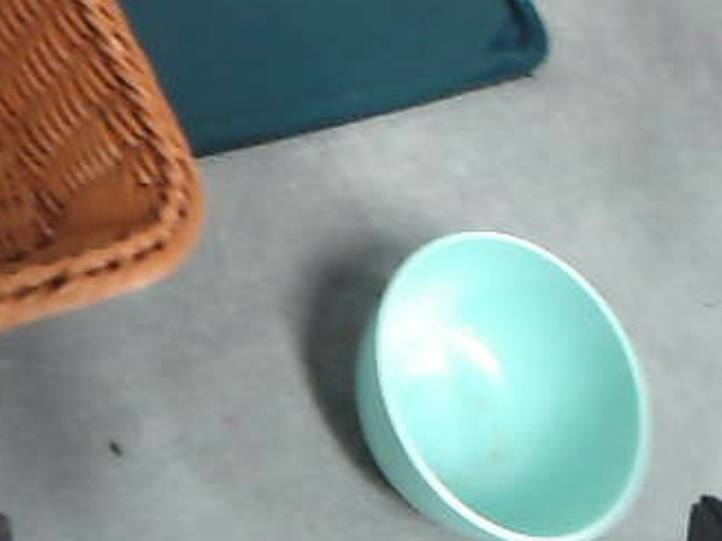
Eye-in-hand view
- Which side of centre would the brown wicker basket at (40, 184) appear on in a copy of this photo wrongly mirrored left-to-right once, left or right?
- right
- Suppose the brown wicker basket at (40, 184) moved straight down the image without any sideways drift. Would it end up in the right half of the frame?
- no
